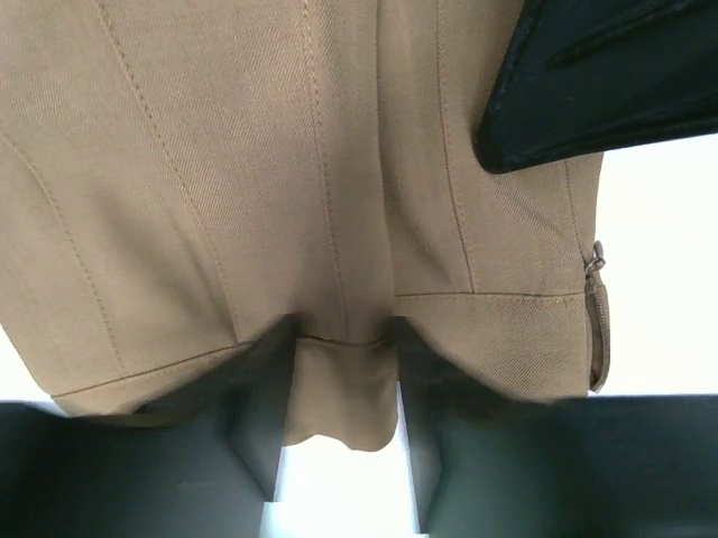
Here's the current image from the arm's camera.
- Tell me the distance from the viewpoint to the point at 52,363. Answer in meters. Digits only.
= 0.168
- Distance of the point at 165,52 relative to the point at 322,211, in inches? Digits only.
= 2.5
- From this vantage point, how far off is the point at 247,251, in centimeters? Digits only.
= 15.0
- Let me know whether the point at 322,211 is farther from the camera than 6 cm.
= Yep
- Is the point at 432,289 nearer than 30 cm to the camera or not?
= Yep
